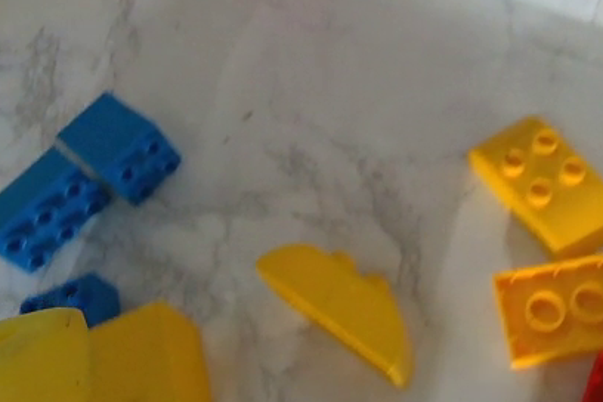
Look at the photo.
Hooking the yellow brick seen at (x=529, y=166) and towing it rightward across the picture would take it which way, away from the centre or toward the centre?
away from the centre
In the camera view, which side of the yellow brick seen at (x=529, y=166), left or right, faces away from the gripper?
right
